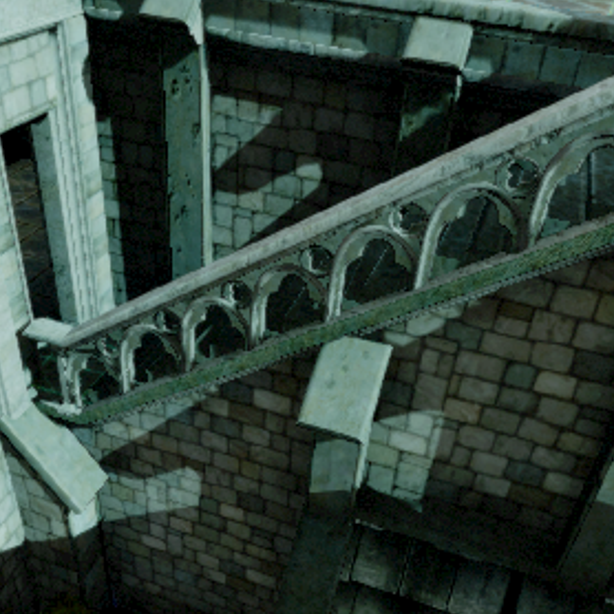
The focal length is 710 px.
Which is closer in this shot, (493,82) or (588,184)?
(588,184)

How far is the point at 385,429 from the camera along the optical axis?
27.8 feet

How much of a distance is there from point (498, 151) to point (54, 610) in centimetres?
899

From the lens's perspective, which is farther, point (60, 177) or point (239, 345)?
point (60, 177)

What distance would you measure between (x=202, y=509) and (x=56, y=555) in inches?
108

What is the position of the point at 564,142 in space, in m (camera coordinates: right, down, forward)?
(2.19, -1.37, 6.18)

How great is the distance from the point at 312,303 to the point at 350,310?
526 millimetres

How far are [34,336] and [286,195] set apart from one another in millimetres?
3963

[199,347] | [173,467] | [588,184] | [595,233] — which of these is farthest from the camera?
[173,467]

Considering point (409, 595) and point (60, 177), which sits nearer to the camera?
point (409, 595)

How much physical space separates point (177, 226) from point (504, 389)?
18.3 ft

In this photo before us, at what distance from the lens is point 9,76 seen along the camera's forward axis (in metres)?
8.74

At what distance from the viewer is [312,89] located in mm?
9372

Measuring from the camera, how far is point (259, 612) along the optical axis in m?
11.3

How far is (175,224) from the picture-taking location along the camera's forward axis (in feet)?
35.5

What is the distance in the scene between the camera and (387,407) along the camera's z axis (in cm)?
831

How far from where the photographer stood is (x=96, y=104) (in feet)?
34.6

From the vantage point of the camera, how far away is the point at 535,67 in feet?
26.8

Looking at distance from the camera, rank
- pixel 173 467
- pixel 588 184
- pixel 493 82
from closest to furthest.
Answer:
1. pixel 588 184
2. pixel 493 82
3. pixel 173 467

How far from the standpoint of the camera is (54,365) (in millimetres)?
10707

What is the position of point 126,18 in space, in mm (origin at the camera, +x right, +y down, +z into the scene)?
(-2330, -3668, 9467)

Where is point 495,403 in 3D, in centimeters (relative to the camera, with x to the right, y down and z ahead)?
(209, 110, 778)

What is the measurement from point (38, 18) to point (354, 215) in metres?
4.89
